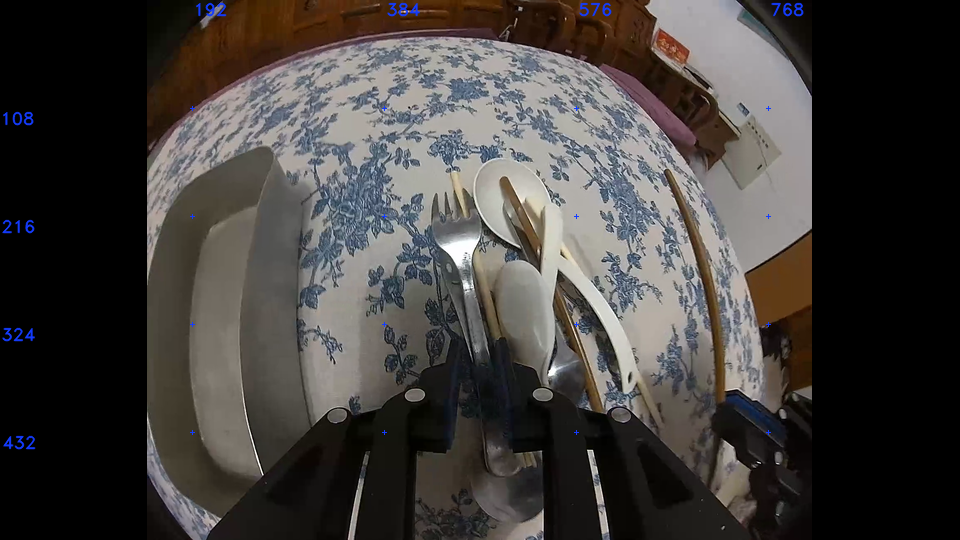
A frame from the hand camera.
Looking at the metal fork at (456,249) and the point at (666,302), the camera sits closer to the metal fork at (456,249).
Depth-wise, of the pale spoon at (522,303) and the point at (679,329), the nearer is the pale spoon at (522,303).
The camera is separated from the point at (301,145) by seventeen centimetres.
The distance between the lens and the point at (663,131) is sixty-one centimetres.
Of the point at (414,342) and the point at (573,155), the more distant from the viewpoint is the point at (573,155).
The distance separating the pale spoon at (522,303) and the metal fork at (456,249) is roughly five centimetres.
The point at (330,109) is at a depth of nineteen centimetres.
